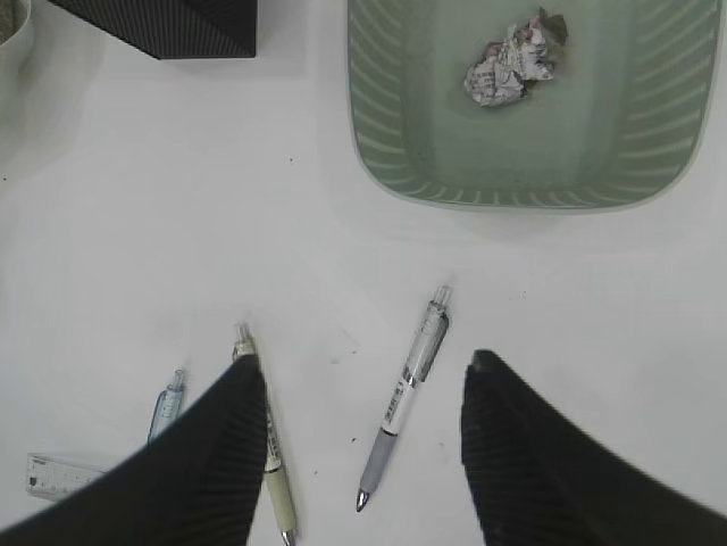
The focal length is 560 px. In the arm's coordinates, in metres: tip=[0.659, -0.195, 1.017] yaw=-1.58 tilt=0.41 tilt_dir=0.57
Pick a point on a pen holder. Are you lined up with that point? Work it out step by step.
Pen holder: at (170, 29)
Going straight down, the gripper lands at: (437, 259)
Error right in the picture ≈ -0.142 m
Error up in the picture ≈ 0.130 m
Picture right, in the arm's axes = (cos(yaw), sin(yaw)) = (cos(-1.58), sin(-1.58)) = (-0.009, -1.000)
Picture up, in the arm's axes = (-sin(yaw), cos(yaw)) = (1.000, -0.009)
Move = error right × picture right + error up × picture up = -0.142 × (-0.009, -1.000) + 0.130 × (1.000, -0.009) = (0.131, 0.141) m
Goal = tip + move = (0.659, -0.195) + (0.131, 0.141) = (0.790, -0.054) m
Distance to move = √(0.131² + 0.141²) = 0.192 m
Lined up (within 0.02 m)? 0.192 ≥ 0.02, so no
